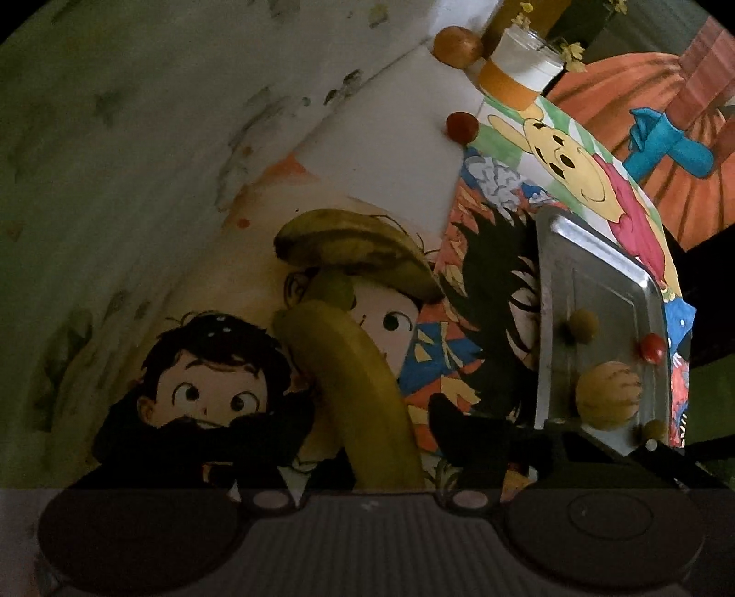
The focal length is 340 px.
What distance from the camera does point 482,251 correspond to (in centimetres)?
24.3

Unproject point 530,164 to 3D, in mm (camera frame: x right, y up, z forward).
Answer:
(176, 169, 317)

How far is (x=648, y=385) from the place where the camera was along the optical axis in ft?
0.84

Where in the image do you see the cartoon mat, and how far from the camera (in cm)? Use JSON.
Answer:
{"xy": [459, 348], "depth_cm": 20.8}

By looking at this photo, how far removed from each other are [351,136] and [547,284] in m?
0.19

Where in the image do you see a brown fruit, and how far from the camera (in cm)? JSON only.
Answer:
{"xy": [456, 44], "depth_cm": 31.9}

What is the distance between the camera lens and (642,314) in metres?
0.29

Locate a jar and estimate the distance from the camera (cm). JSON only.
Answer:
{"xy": [519, 69], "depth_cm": 29.5}

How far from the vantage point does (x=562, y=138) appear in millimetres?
370

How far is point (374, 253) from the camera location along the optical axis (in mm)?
169

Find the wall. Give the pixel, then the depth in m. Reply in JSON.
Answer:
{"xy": [137, 115], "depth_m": 0.052}

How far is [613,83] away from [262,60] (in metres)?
0.76

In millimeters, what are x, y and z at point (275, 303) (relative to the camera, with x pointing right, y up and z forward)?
(-52, 8, 183)

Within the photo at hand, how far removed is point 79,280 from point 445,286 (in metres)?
0.20

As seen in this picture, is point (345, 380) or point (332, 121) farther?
point (332, 121)

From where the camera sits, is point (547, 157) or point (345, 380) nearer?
point (345, 380)

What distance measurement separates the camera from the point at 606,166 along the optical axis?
388 mm

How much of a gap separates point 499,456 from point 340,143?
24.3 centimetres

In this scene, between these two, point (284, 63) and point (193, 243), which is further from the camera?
point (193, 243)

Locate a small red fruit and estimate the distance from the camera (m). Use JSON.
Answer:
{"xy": [461, 127], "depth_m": 0.272}

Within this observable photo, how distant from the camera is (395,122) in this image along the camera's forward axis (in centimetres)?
27.1

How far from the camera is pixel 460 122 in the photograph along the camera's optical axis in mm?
270
